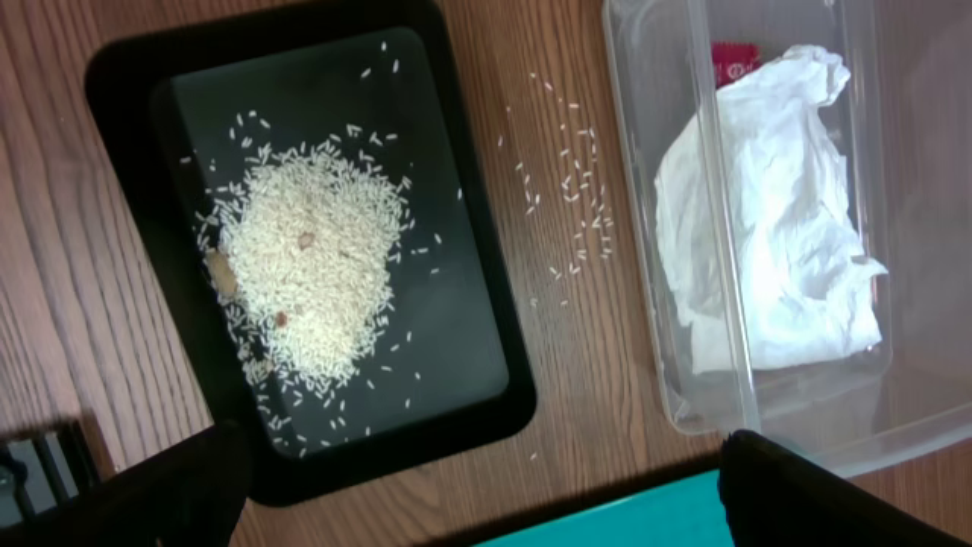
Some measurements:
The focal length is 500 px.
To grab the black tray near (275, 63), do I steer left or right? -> left
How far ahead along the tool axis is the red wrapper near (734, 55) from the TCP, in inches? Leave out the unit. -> 9.8
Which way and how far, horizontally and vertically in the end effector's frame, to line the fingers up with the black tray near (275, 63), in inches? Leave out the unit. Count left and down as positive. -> (4.9, -2.3)
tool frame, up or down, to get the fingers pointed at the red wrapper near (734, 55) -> up
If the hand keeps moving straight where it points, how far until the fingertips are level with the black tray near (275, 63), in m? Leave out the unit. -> 0.245
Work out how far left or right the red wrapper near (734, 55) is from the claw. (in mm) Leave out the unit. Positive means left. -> -147
